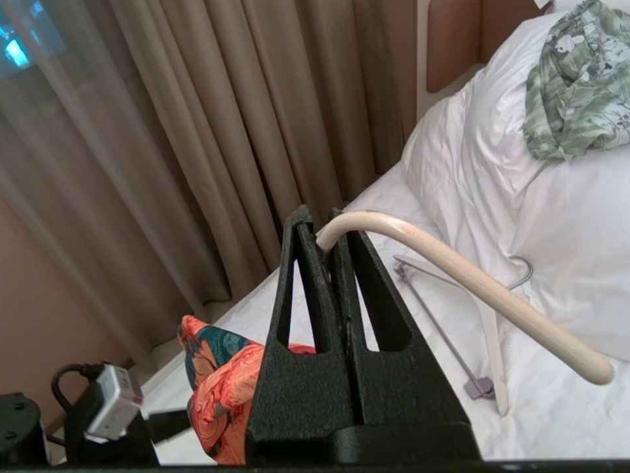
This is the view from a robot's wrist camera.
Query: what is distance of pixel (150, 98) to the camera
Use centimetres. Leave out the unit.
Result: 147.9
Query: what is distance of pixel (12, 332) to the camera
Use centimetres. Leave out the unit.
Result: 142.7
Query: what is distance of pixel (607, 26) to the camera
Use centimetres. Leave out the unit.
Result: 84.8
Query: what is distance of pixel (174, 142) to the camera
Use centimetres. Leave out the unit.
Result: 151.1
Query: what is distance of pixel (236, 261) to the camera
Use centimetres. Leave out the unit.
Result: 177.5
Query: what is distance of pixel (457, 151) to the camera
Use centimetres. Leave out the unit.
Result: 111.5
